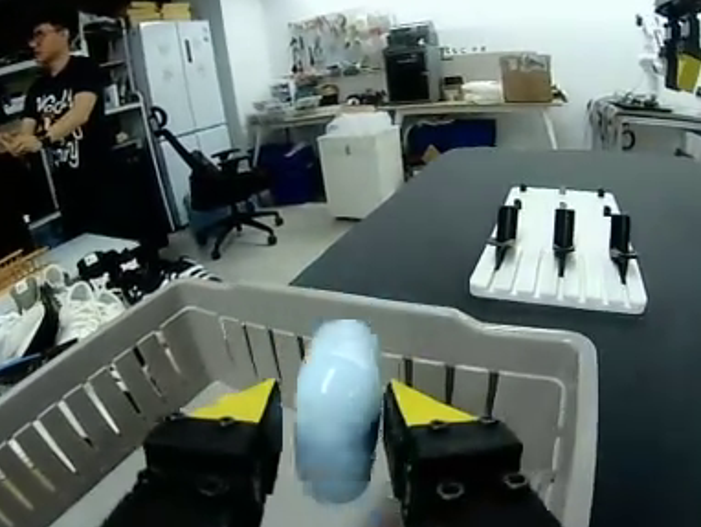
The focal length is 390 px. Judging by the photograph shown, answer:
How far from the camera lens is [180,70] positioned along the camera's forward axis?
2.895m

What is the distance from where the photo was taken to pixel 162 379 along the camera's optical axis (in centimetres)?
22.4

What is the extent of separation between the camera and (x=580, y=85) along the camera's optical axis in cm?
247.3

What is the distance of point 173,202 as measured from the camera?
3079mm

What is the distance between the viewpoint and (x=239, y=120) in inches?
137.28

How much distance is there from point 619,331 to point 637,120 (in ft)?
7.697

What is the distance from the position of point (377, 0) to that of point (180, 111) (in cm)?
206.1

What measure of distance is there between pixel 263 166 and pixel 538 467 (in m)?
3.418

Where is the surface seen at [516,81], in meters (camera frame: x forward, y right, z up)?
(2.196, 1.114, 1.184)

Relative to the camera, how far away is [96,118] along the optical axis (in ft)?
4.309

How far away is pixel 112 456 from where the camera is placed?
0.186 m

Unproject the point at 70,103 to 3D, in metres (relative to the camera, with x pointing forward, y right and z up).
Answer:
(1.156, -1.122, 0.623)

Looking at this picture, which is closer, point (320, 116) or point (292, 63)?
point (320, 116)

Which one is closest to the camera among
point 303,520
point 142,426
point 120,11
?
point 303,520

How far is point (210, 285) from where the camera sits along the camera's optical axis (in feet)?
0.751

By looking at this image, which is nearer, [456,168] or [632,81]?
[456,168]

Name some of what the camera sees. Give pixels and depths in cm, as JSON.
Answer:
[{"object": "pale blue earbud case", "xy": [342, 410], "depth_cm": 8.3}, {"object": "grey slatted box", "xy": [55, 456], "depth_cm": 15.1}]

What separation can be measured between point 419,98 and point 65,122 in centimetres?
242.0
